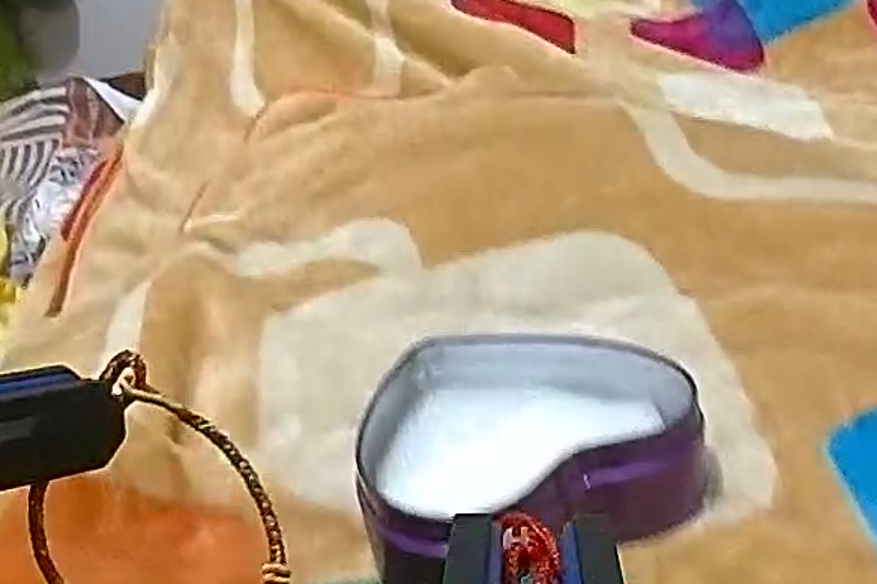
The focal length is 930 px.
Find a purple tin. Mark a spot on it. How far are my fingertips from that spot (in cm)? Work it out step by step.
Where the fingertips would meet: pixel (518, 573), depth ~ 12.9 cm
Purple tin: pixel (571, 398), depth ~ 28.7 cm
Ahead = object depth - fingertip depth = 28.7 - 12.9 = 15.8 cm
Right of the fingertips ~ 1.8 cm
Down from the fingertips ~ -1.1 cm
Distance = sqrt(ahead**2 + right**2 + down**2) = sqrt(15.8**2 + 1.8**2 + (-1.1)**2) = 15.9 cm
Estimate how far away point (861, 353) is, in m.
0.303
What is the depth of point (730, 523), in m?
0.254
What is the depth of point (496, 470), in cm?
24.7
